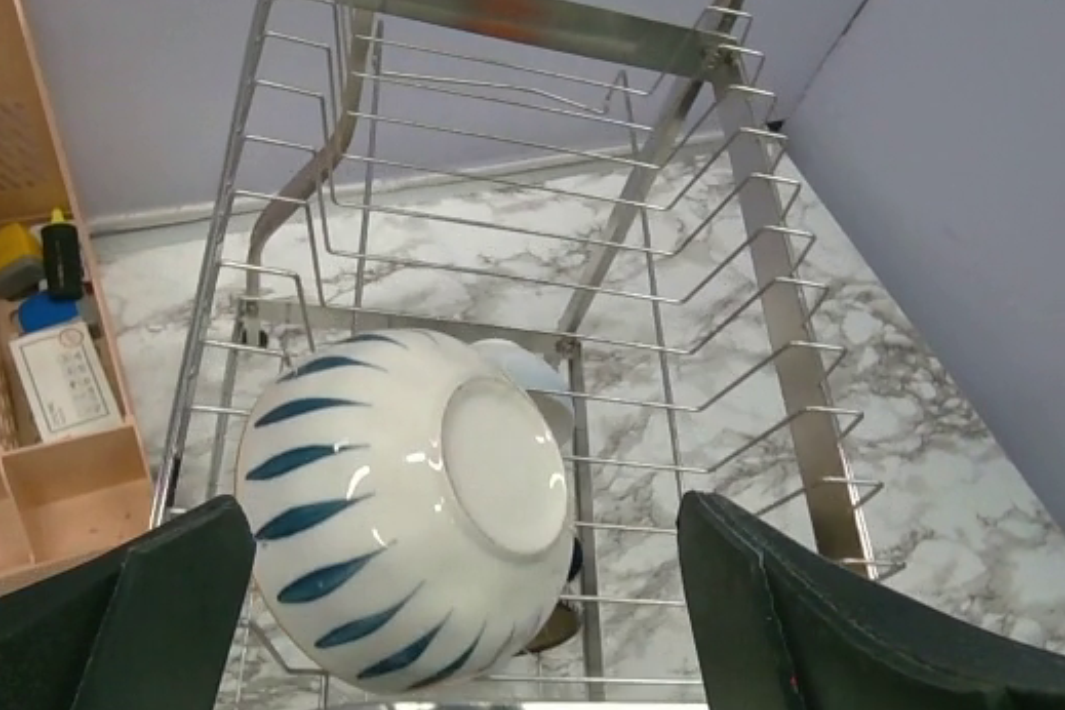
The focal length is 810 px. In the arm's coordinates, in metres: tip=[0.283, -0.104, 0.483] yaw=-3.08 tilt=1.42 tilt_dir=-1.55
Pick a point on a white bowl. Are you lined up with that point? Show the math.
White bowl: pixel (401, 479)
Where the gripper would land if lowered straight down: (410, 607)
Error right in the picture ≈ -0.006 m
Error up in the picture ≈ 0.027 m
Picture right, in the arm's axes = (cos(yaw), sin(yaw)) = (cos(-3.08), sin(-3.08)) = (-0.998, -0.062)
Picture up, in the arm's axes = (-sin(yaw), cos(yaw)) = (0.062, -0.998)
Move = error right * picture right + error up * picture up = -0.006 * (-0.998, -0.062) + 0.027 * (0.062, -0.998) = (0.008, -0.027) m
New position = tip + move = (0.283, -0.104) + (0.008, -0.027) = (0.291, -0.131) m
Distance to move = sqrt(0.008^2 + (-0.027)^2) = 0.028 m
Lined up (within 0.02 m)? 0.028 >= 0.02, so no
